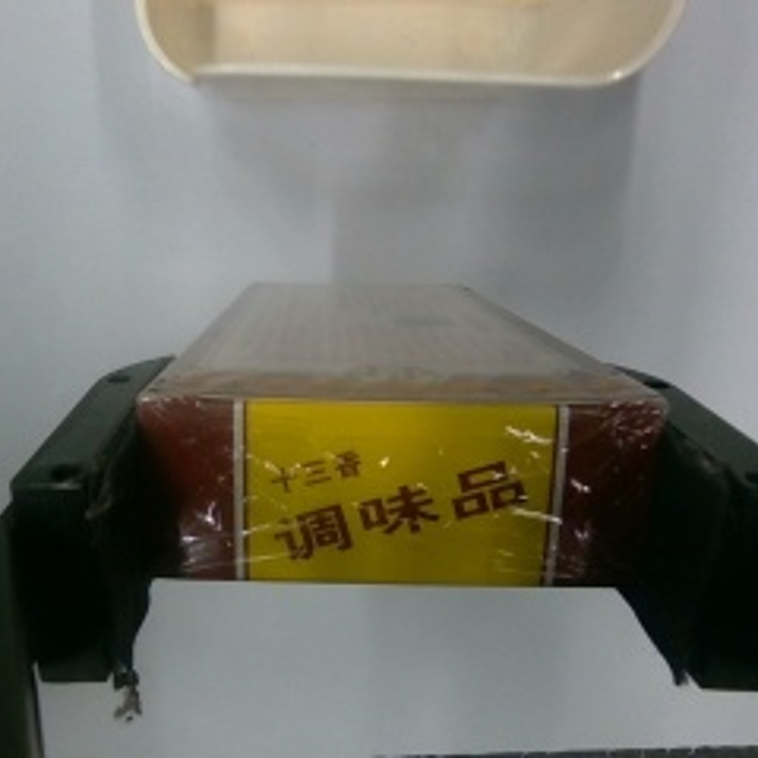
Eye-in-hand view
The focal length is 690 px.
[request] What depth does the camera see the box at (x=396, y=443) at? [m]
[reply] approximately 0.078 m
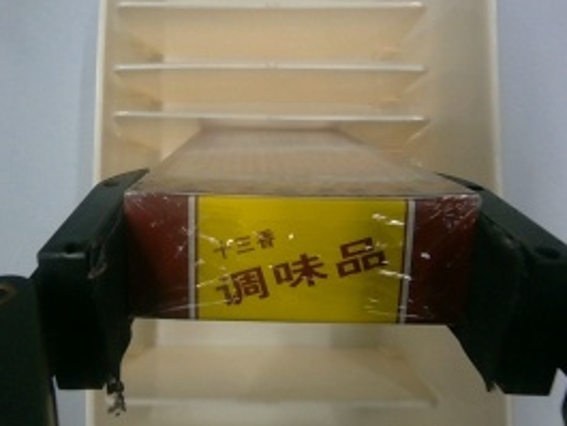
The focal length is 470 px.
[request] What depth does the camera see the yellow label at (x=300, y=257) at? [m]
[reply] approximately 0.079 m
